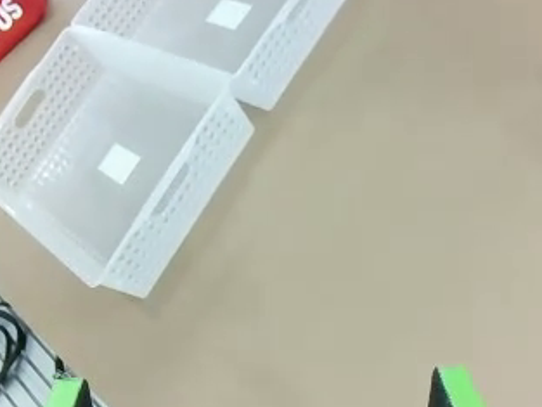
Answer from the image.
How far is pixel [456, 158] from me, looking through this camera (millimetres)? 492 mm
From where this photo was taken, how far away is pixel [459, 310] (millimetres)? 440 mm
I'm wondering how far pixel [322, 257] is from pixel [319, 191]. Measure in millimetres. 61 mm
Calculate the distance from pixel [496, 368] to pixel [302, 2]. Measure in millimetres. 358 mm
